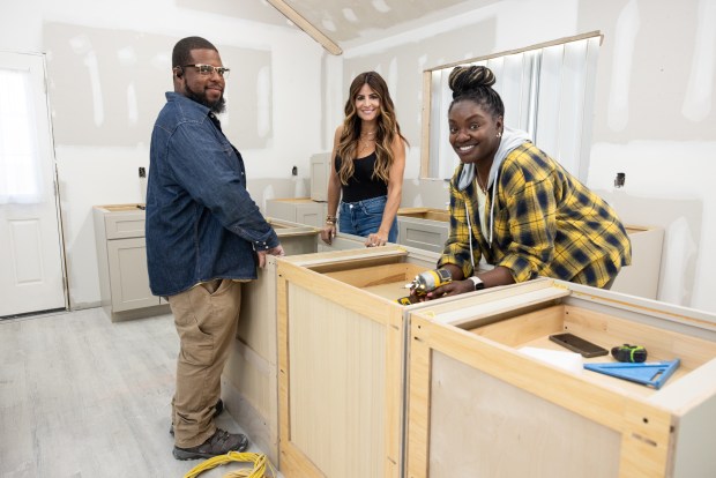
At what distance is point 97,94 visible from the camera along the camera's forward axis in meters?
3.71

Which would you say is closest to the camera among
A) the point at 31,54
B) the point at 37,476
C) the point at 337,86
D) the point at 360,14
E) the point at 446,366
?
the point at 446,366

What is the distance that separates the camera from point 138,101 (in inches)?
152

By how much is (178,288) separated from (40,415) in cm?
113

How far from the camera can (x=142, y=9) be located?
379 cm

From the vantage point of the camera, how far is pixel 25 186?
11.6ft

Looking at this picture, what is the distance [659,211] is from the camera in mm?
2650

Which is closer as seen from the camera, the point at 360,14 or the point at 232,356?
the point at 232,356

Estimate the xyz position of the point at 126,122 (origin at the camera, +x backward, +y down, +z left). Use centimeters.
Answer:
(-383, -92, 183)

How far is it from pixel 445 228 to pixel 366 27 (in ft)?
7.20

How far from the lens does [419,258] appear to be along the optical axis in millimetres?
1806

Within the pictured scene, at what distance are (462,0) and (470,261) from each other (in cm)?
261

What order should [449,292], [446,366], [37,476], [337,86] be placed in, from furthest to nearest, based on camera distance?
1. [337,86]
2. [37,476]
3. [449,292]
4. [446,366]

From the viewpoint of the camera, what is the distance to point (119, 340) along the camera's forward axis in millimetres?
3154

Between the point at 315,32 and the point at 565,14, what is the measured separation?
8.04ft

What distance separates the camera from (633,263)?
8.25 ft

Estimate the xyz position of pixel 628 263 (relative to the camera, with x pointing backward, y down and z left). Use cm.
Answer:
(-147, 8, -82)

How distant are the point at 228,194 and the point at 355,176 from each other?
2.64 ft

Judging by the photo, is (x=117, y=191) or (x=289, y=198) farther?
(x=289, y=198)

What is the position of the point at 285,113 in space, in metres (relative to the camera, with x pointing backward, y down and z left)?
(-4.63, -1.20, 0.69)

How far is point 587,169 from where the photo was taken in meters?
3.01

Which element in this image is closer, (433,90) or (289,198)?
(433,90)

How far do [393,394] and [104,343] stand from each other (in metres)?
2.60
